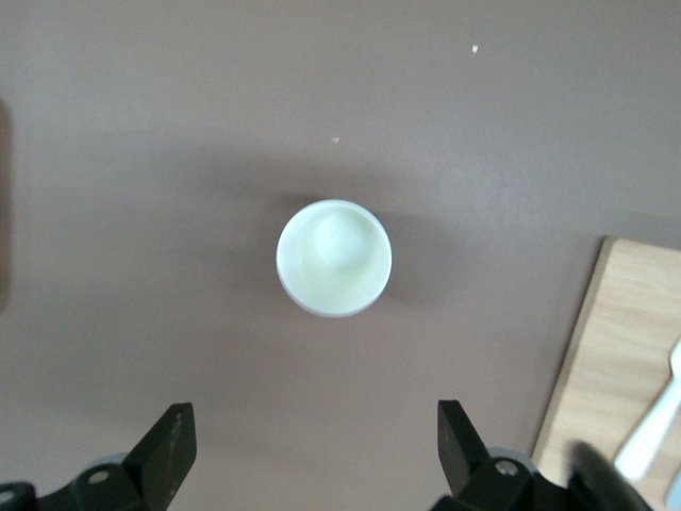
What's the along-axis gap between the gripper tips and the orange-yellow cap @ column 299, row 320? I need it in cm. no orange-yellow cap visible
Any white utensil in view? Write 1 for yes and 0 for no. 1
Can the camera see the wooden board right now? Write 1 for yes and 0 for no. 1
